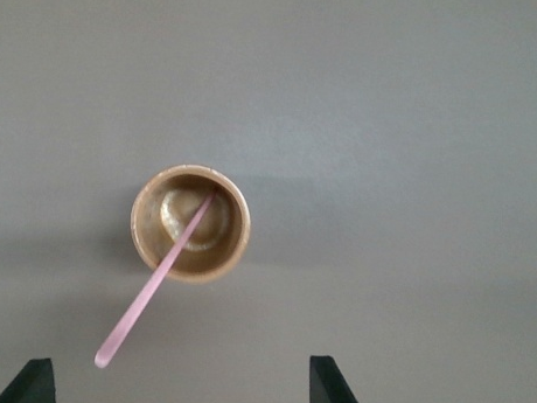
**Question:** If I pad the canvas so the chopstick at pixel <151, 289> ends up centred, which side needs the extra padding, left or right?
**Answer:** Left.

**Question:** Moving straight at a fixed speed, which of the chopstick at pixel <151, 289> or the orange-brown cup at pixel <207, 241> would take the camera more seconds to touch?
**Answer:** The orange-brown cup.

